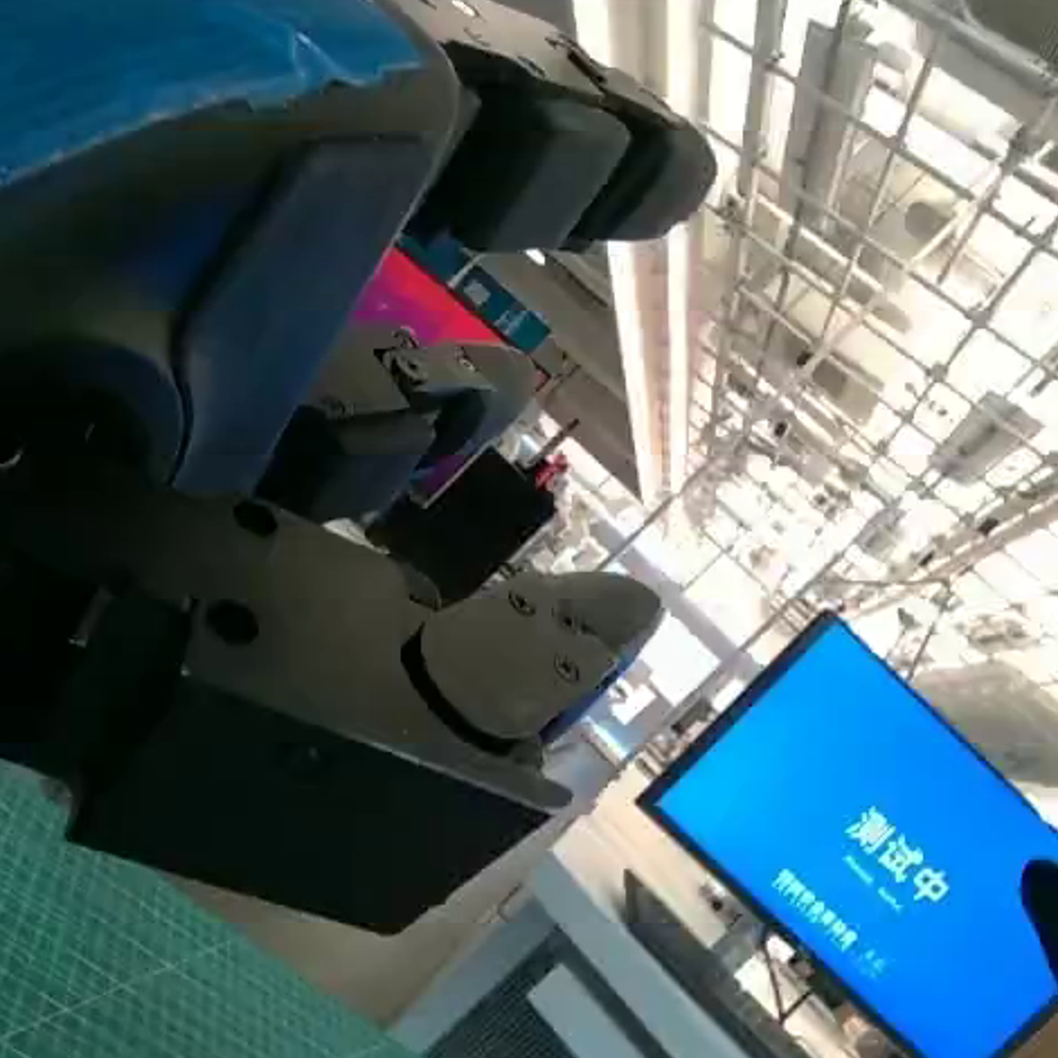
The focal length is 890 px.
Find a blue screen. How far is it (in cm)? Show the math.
Location: (879, 867)
Edge pixels: (730, 705), (1047, 1012)
Apparent size = √((1047 − 730)² + (1012 − 705)²) = 441 px
Actual size ≈ 48.8 cm
Distance = focal length × actual size / apparent size = 890 × 48.8 / 441 = 98.5 cm
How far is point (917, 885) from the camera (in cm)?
103.5
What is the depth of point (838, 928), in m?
1.033
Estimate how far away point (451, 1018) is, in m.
0.994
